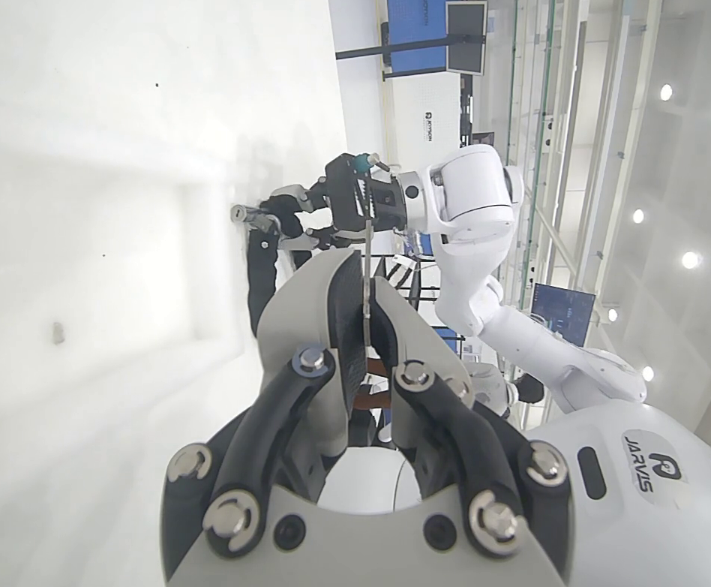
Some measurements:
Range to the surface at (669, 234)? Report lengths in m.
4.088
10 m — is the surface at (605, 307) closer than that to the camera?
yes
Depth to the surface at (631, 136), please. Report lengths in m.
4.089
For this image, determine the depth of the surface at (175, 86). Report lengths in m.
0.285
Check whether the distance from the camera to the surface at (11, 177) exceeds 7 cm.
yes
